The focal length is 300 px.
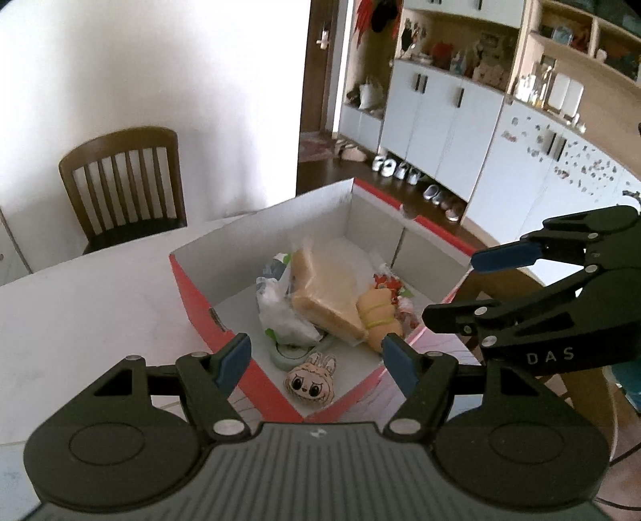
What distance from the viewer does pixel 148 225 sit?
3.198 feet

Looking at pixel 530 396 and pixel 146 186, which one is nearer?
pixel 530 396

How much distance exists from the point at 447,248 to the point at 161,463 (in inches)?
14.17

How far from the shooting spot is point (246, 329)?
34.2 cm

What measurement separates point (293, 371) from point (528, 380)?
0.246 metres

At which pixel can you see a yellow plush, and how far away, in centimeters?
(379, 317), 32.1 centimeters

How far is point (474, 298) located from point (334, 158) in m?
2.285

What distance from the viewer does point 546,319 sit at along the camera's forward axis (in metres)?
0.092

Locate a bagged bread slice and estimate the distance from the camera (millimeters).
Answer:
(325, 297), 297 millimeters

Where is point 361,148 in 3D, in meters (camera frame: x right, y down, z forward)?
(0.411, -1.093, 2.610)

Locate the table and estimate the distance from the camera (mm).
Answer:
[80, 313], 322 mm

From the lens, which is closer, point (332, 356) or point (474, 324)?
point (474, 324)

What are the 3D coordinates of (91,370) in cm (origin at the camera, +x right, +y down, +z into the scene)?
(-27.2, 12.5, 26.9)

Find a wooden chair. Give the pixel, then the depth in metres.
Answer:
(124, 184), 0.894 metres

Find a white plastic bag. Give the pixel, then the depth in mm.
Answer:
(277, 309), 292 mm

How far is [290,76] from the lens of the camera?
38.17 inches

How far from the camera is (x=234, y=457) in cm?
4.9

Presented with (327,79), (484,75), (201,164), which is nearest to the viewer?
(201,164)

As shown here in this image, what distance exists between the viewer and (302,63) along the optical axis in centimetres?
95.2

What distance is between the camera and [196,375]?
0.274 ft

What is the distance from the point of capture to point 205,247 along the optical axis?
303 mm

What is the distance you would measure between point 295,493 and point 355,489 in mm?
10

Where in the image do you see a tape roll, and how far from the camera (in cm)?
(289, 353), 31.0 cm
